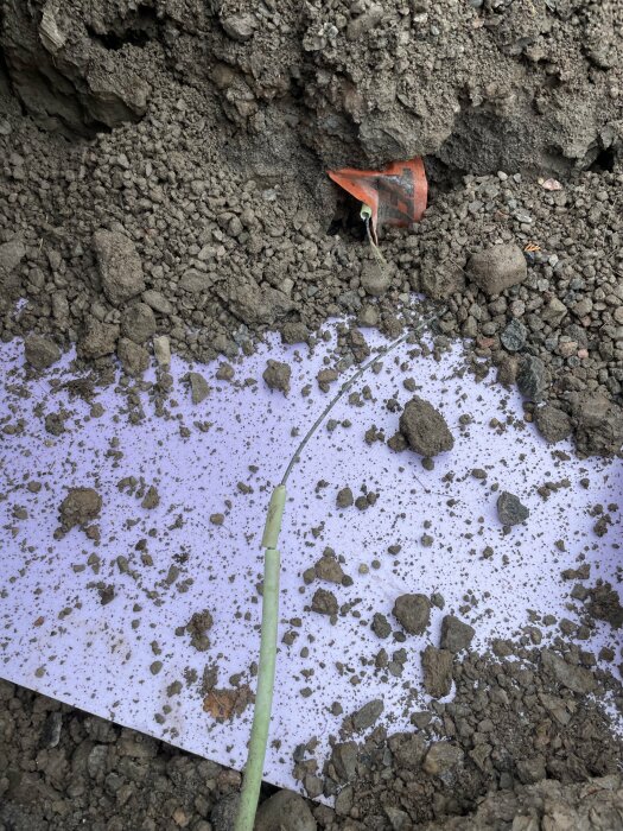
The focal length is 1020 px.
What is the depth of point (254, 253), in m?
0.67
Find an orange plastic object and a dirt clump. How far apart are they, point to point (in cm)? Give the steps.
Orange plastic object: pixel (388, 191), depth ≈ 68.1 cm
Dirt clump: pixel (425, 429), depth ≈ 62.6 cm
Difference across the image ≈ 15.9 cm
Depth difference = 68.1 - 62.6 = 5.5 cm
Distance = sqrt(difference across the image^2 + depth difference^2) = sqrt(15.9^2 + 5.5^2) = 16.8 cm
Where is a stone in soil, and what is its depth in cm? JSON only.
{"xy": [118, 266], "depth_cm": 64.9}
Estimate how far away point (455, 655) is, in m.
0.60
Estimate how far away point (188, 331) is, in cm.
66.4
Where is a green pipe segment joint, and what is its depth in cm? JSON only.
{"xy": [274, 518], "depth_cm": 50.5}
